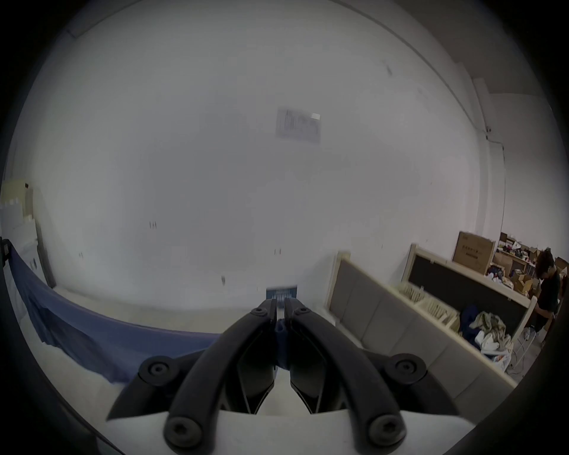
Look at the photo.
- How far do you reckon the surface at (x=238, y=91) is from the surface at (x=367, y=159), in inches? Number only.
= 30.8
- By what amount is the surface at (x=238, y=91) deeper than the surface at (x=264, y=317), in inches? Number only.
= 20.2
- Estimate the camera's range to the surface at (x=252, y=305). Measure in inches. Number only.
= 34.1
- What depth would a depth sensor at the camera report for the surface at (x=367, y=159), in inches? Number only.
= 33.7
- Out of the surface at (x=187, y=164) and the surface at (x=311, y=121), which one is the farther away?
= surface at (x=311, y=121)
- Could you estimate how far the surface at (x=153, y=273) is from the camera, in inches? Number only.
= 26.5
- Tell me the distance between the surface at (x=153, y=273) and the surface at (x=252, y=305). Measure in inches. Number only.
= 22.1
